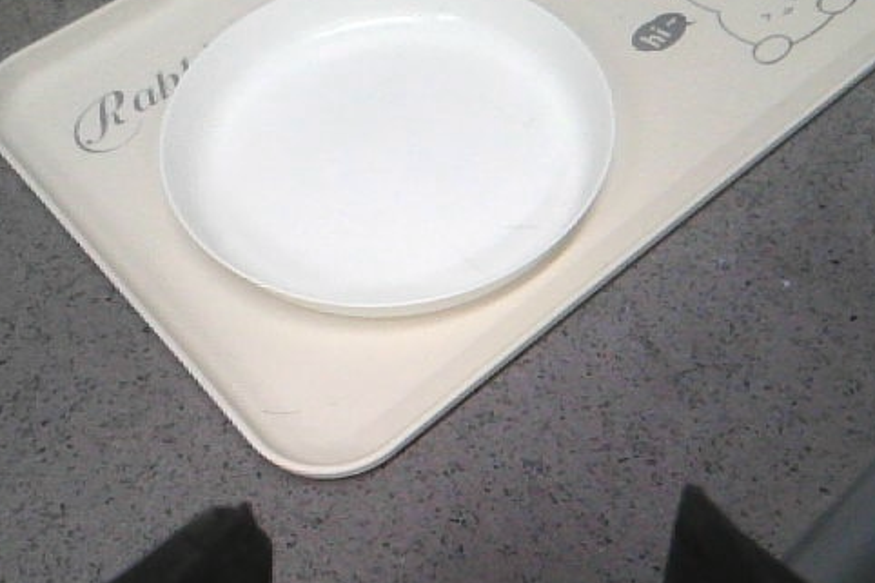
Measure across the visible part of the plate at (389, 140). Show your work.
Actual span ≈ 18.3 cm
Opposite edges: (160, 144), (612, 144)
Apparent span = 612 - 160 = 452 px
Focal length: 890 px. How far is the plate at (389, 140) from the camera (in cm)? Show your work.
Distance = focal length * actual span / apparent span = 890 * 18.3 / 452 = 36.0 cm
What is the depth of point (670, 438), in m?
0.311
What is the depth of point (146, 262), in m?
0.356
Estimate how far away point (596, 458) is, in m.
0.309
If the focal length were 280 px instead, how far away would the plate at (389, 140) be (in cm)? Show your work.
Distance = focal length * actual span / apparent span = 280 * 18.3 / 452 = 11.3 cm
